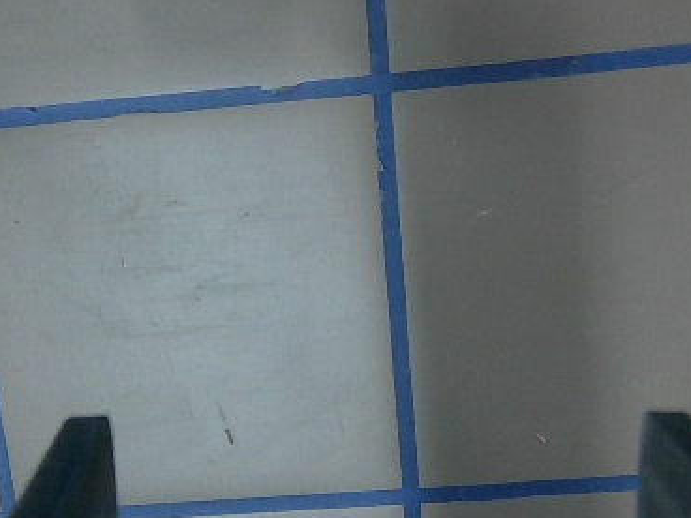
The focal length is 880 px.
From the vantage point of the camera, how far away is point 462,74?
1.477 ft

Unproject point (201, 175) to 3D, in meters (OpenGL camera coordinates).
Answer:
(-0.077, 0.045, -0.466)

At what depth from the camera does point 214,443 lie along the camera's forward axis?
50.4 cm

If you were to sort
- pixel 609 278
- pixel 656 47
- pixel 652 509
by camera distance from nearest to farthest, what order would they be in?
pixel 652 509
pixel 656 47
pixel 609 278

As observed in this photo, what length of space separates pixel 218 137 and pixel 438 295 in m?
0.14

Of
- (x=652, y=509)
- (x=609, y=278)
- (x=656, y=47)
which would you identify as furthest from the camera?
(x=609, y=278)

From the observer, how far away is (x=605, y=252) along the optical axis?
47.1 cm

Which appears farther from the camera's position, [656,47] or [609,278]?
[609,278]

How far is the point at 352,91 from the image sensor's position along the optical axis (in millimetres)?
454

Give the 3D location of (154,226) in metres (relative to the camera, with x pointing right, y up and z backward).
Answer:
(-0.104, 0.018, -0.474)

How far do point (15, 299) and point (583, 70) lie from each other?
0.33 meters

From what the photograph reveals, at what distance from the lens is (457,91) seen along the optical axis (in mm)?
453

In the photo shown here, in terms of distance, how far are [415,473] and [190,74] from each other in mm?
255

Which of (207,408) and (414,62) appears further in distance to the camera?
(207,408)

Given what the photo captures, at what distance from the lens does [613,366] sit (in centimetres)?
48.7

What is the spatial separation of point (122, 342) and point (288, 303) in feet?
0.32

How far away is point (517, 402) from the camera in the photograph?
0.49 metres

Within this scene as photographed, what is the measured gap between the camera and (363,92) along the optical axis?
1.489 ft

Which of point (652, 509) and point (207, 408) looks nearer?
point (652, 509)

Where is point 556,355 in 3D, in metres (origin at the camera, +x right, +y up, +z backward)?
(0.115, -0.052, -0.486)

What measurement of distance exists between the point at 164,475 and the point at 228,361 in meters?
0.08

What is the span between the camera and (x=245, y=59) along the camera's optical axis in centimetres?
45.1

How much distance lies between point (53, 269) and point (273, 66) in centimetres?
16.6
